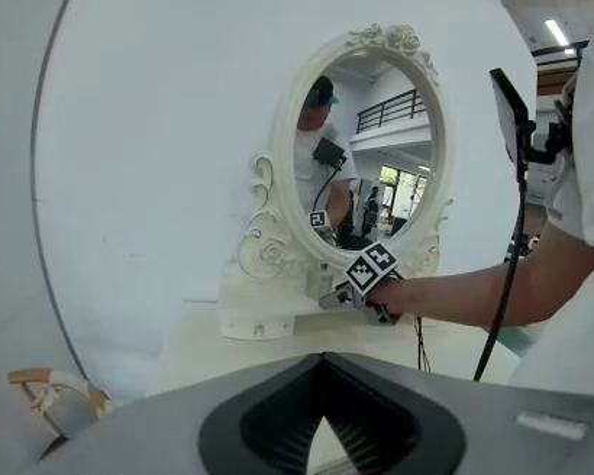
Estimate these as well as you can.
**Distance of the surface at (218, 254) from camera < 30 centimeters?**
No.

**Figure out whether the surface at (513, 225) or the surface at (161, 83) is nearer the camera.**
The surface at (161, 83).

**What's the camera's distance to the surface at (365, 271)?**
40.4 centimeters.

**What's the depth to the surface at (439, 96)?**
58.1 centimeters.

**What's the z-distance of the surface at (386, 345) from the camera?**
56.8 centimeters.

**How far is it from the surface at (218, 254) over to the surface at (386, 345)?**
55.8 centimeters.

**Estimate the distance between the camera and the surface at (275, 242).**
56.7 centimeters.

